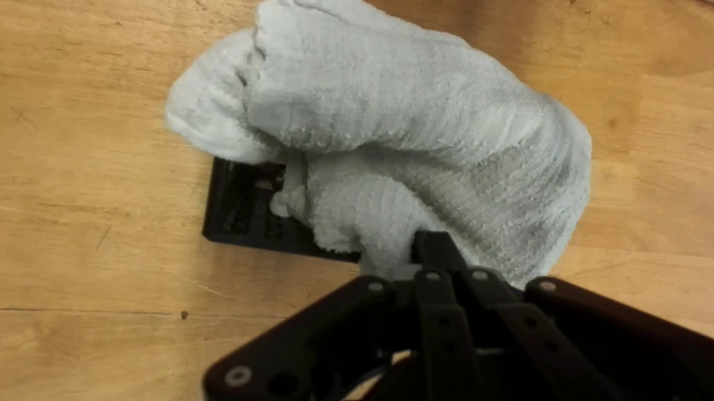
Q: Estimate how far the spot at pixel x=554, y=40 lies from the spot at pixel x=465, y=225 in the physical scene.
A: 22.6 centimetres
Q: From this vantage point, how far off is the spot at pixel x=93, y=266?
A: 27.7 centimetres
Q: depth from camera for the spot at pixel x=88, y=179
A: 26.9 centimetres
